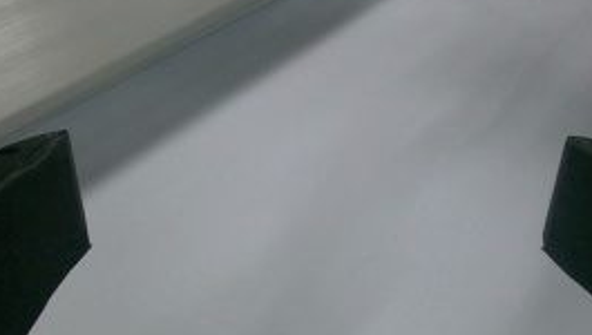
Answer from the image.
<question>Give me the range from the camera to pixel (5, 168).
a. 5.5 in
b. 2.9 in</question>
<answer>b</answer>
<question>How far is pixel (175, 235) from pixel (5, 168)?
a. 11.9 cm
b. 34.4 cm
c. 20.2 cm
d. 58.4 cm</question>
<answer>a</answer>
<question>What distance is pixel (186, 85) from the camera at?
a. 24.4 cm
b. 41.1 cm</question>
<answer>a</answer>
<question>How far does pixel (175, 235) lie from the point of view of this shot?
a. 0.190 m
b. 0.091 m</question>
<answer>a</answer>
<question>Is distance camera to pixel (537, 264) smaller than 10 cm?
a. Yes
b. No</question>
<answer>b</answer>
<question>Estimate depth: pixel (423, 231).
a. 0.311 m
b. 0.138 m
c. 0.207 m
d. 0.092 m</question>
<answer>c</answer>
